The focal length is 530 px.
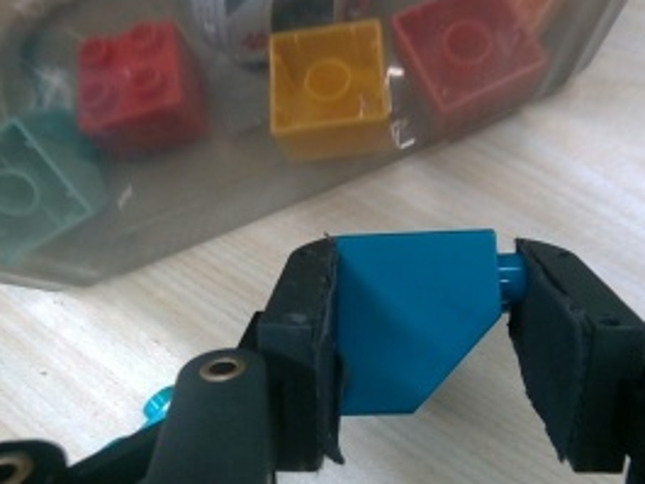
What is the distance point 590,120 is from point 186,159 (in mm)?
126

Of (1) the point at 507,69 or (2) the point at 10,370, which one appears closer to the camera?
(1) the point at 507,69

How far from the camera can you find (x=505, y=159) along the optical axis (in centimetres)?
15.6

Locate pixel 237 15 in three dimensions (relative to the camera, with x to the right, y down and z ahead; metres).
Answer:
(-0.023, -0.062, 0.149)

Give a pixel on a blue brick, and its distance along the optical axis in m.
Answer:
[405, 319], 0.092 m

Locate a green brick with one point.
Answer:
(15, 183)

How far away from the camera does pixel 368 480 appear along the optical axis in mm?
137

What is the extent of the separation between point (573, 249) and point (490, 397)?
0.05 meters

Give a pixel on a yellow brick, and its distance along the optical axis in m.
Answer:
[332,86], 0.147 m

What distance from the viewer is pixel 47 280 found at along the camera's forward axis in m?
0.15

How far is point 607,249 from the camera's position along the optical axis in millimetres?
141

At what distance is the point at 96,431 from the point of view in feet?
0.52

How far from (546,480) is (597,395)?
0.07 metres

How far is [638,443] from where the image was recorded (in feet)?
0.22

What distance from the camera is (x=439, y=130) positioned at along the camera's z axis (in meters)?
0.15

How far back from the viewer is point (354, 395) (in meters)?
0.09

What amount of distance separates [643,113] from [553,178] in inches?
1.40

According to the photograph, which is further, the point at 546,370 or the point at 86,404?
the point at 86,404

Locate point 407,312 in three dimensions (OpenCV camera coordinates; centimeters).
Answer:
(1.5, 1.2, 9.2)

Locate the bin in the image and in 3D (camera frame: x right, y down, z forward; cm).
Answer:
[203,198], at (-3.6, -1.3, 16.6)

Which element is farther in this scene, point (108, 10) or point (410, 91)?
point (108, 10)
